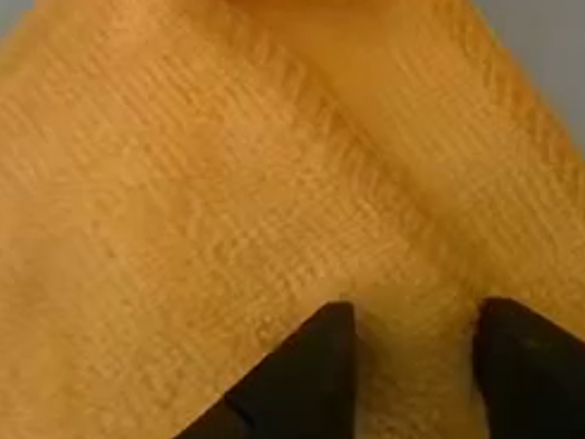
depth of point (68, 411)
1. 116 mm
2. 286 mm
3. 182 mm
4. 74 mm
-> 1.
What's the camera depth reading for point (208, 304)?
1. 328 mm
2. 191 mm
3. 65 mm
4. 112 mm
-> 4.
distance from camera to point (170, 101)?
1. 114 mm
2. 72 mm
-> 1.
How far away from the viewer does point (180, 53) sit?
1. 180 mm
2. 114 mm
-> 2.
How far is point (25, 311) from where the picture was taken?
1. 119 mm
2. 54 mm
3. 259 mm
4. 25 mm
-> 1.
